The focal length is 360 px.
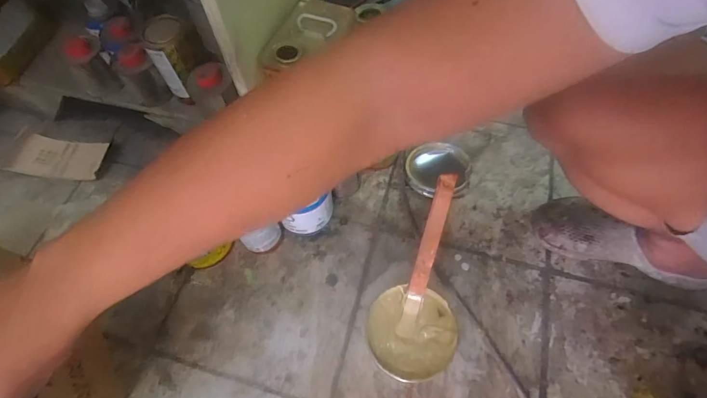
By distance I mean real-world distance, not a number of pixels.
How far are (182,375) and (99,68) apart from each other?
0.54m

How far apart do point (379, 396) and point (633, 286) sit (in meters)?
0.47

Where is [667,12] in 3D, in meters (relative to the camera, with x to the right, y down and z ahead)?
(0.143, -0.085, 0.164)

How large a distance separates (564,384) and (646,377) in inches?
5.07

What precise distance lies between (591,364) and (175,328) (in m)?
0.66

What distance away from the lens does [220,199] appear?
22.3 centimetres

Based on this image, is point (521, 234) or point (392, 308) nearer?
point (392, 308)

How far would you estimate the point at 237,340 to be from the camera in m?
0.59

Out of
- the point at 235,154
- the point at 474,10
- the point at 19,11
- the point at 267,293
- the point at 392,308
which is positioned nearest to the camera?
the point at 474,10

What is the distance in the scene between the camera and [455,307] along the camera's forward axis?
609 millimetres

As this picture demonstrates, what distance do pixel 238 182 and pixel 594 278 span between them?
65.3cm

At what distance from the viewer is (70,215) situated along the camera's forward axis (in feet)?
2.35

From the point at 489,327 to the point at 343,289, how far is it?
0.24 m

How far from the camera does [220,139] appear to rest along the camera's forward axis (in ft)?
0.69

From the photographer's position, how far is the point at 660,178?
1.085 feet

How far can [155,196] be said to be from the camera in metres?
0.21

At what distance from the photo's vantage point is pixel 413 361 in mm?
537

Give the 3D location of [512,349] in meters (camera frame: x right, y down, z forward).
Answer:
(0.251, 0.238, 0.587)

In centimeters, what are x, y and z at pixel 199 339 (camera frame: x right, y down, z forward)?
(-24.9, 22.6, 59.1)

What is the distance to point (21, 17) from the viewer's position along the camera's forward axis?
2.287 feet

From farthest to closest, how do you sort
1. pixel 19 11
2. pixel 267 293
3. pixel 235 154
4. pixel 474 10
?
pixel 19 11
pixel 267 293
pixel 235 154
pixel 474 10

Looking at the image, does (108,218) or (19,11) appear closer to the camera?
(108,218)

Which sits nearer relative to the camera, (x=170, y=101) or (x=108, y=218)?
(x=108, y=218)
